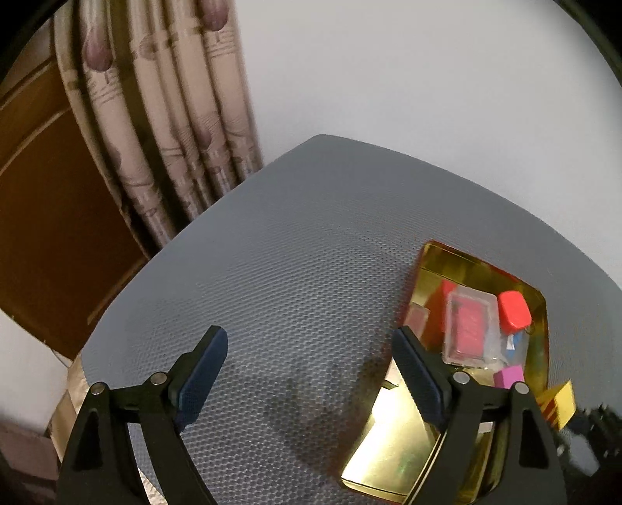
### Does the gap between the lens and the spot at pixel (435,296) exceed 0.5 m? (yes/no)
no

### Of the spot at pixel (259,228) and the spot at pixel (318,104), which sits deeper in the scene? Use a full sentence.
Comparing how far the spot at pixel (259,228) and the spot at pixel (318,104) are from the camera, the farther is the spot at pixel (318,104).

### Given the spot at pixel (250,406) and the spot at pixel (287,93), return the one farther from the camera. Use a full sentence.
Given the spot at pixel (250,406) and the spot at pixel (287,93), the farther one from the lens is the spot at pixel (287,93).

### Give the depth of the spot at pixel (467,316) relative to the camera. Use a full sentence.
The image puts the spot at pixel (467,316) at a depth of 0.183 m.

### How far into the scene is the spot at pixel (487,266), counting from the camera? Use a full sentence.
The spot at pixel (487,266) is at a depth of 0.219 m.

